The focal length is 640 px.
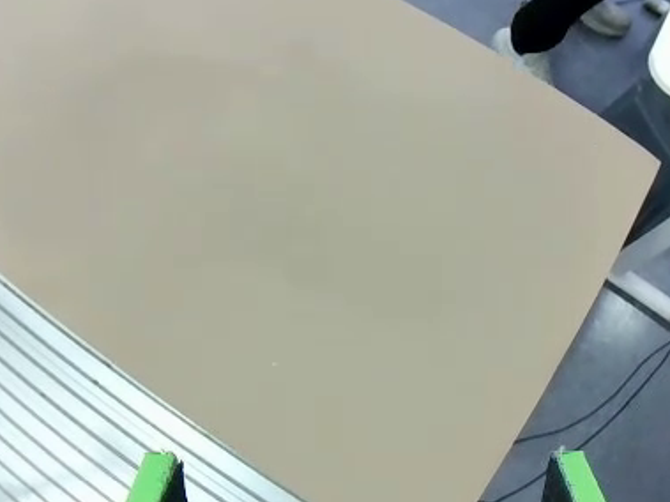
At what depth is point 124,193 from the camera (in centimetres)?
75.1

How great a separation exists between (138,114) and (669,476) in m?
1.572

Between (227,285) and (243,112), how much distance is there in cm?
22.0

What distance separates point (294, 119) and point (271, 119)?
2.8 cm

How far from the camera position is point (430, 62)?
2.652 feet

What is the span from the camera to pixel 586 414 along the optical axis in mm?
1557

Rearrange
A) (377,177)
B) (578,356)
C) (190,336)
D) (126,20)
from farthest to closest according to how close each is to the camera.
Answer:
(578,356) → (126,20) → (377,177) → (190,336)

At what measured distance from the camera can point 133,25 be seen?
82.0 centimetres

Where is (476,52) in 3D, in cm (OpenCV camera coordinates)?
(18.7, -26.7, 81.6)

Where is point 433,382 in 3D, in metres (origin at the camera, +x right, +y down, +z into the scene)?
(0.109, 0.145, 0.693)

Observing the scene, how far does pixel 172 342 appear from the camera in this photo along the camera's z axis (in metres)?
0.701

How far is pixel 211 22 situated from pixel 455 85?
335 millimetres

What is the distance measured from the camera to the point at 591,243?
743 millimetres

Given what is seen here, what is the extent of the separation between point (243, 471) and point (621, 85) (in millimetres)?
1678

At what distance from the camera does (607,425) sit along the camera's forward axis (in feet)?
5.083

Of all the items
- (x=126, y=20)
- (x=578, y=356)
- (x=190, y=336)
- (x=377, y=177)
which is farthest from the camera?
(x=578, y=356)

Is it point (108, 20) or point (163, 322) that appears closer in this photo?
point (163, 322)

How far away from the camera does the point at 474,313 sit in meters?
0.716

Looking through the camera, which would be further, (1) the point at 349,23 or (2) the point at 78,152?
(1) the point at 349,23

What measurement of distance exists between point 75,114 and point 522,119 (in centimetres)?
57.7

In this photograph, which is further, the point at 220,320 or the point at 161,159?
the point at 161,159

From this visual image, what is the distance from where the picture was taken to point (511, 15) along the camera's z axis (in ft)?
6.193

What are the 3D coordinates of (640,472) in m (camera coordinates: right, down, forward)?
(0.820, 0.583, 1.511)
